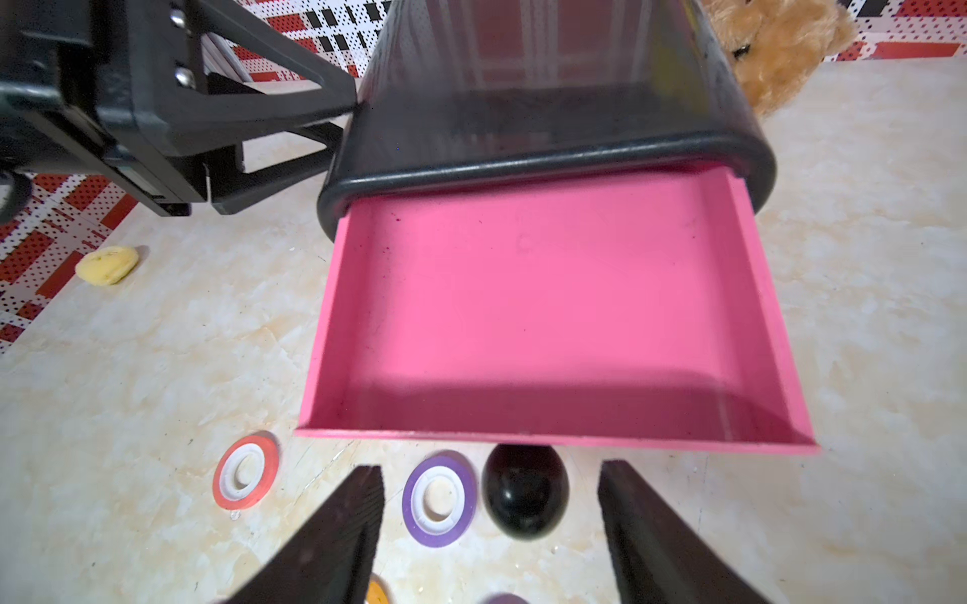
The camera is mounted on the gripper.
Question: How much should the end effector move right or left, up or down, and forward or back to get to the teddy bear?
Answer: right 252mm / up 146mm / forward 299mm

